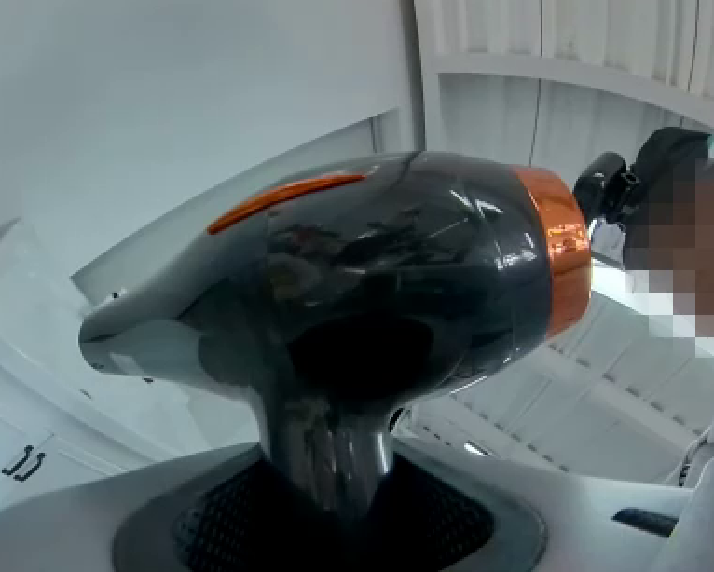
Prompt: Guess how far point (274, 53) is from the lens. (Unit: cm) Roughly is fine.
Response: 91 cm

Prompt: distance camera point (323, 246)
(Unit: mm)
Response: 78 mm

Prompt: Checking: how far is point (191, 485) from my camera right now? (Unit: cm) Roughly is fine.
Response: 6 cm

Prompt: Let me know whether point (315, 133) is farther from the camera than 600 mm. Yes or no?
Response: yes

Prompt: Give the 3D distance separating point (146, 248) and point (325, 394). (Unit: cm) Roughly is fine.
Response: 121 cm

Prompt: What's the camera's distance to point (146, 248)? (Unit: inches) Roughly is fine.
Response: 37 in

